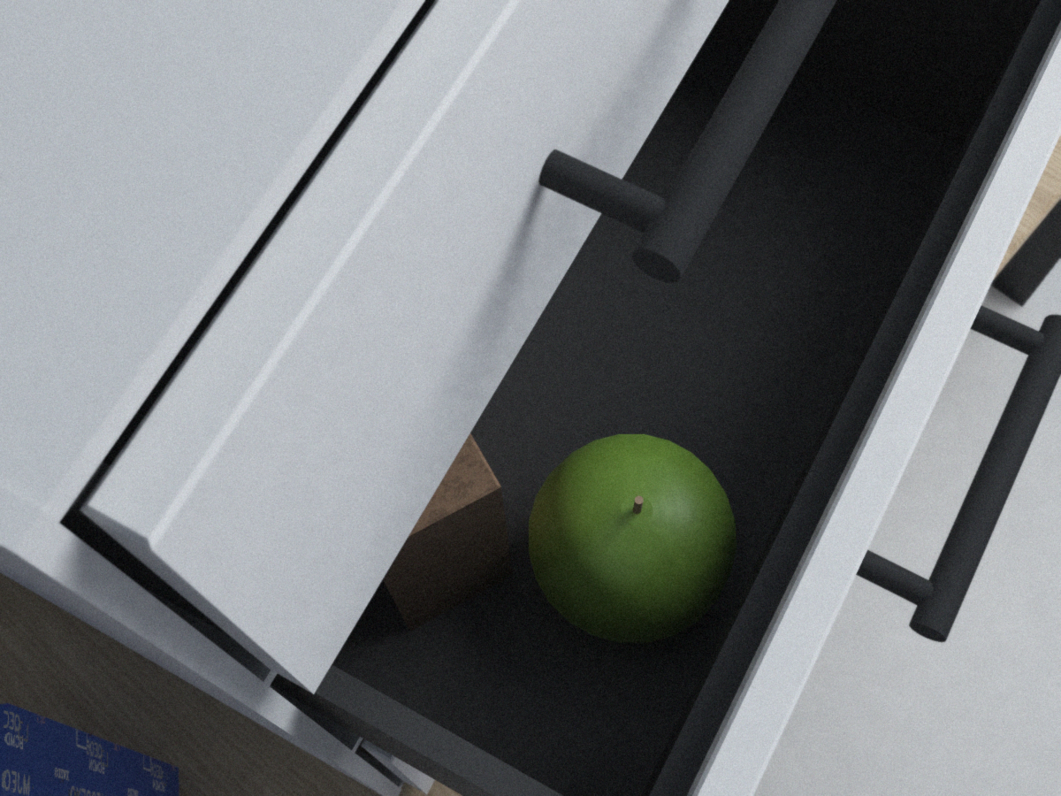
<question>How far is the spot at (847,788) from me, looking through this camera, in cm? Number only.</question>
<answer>134.1</answer>
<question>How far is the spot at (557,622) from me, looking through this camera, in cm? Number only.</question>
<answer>43.0</answer>
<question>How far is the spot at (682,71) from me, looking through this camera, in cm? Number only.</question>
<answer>34.4</answer>
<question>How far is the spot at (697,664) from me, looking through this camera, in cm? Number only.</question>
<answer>42.4</answer>
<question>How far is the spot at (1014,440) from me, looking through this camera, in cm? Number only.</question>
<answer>38.0</answer>
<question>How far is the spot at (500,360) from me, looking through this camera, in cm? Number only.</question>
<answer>30.6</answer>
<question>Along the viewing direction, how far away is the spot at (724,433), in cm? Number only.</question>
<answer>45.4</answer>
